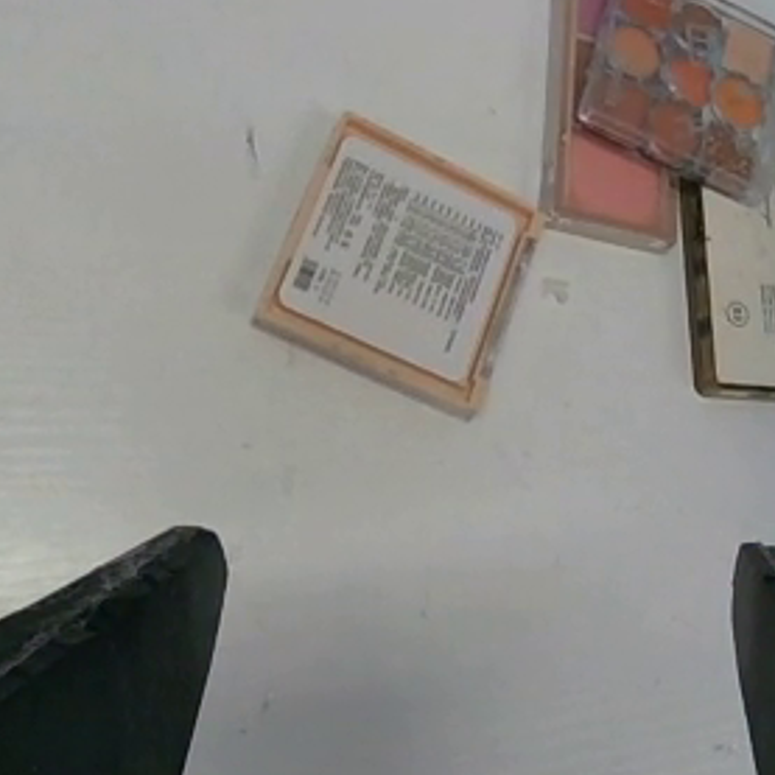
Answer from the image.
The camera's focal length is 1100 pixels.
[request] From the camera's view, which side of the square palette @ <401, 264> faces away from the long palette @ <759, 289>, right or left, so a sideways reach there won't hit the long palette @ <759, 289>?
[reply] Left
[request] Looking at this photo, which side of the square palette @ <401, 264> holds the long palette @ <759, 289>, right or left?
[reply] Right
